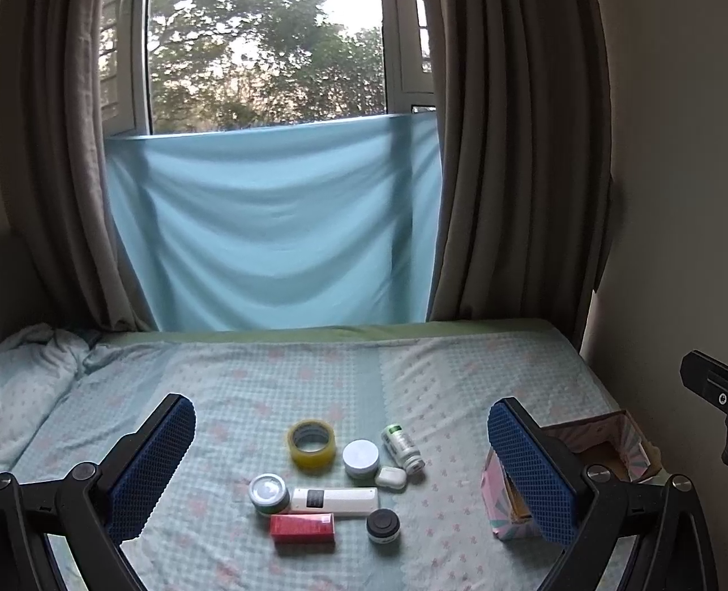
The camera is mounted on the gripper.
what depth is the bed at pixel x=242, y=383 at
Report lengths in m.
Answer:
0.881
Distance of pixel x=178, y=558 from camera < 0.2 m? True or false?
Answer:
False
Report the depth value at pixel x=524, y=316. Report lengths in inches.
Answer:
42.8
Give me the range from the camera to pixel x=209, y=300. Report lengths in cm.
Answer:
121.6
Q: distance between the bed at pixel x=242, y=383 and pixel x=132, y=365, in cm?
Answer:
42.3
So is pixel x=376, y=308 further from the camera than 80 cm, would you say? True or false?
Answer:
True
